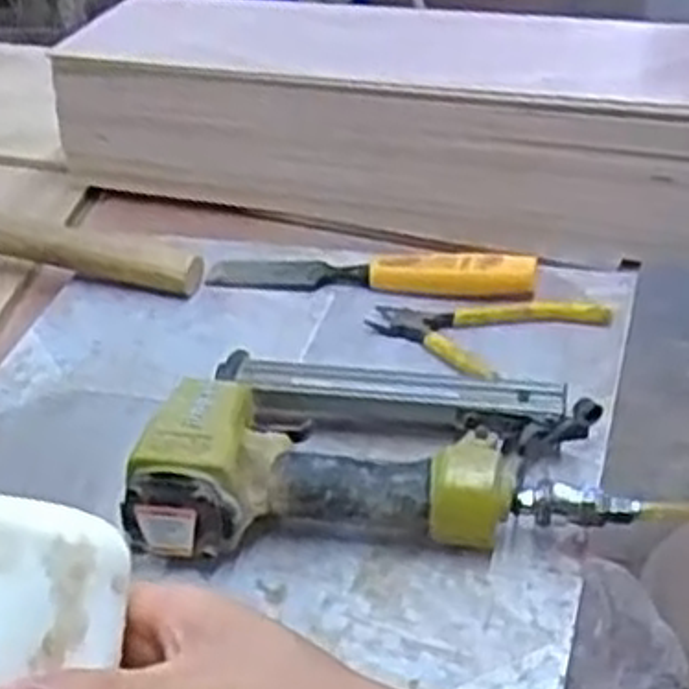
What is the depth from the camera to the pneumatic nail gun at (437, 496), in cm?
67.9
